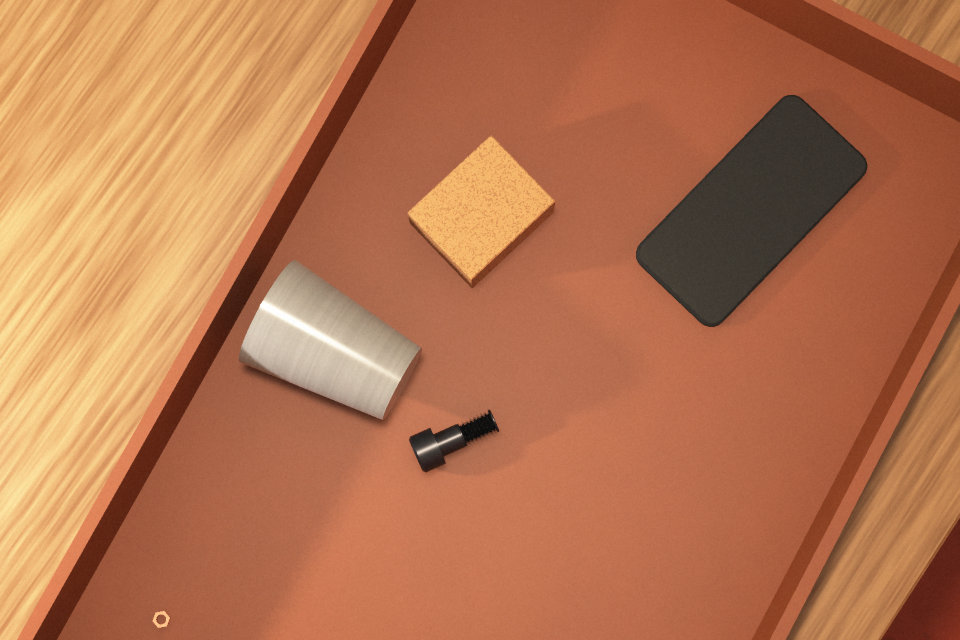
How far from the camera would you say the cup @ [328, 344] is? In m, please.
That's 1.2 m.
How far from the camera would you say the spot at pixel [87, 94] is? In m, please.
That's 1.3 m.
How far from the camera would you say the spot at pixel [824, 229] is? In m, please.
That's 1.3 m.
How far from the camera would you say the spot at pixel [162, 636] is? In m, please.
That's 1.2 m.
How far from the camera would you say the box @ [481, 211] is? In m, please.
That's 1.2 m.
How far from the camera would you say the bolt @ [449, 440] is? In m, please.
That's 1.2 m.
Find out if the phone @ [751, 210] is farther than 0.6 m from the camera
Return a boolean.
True
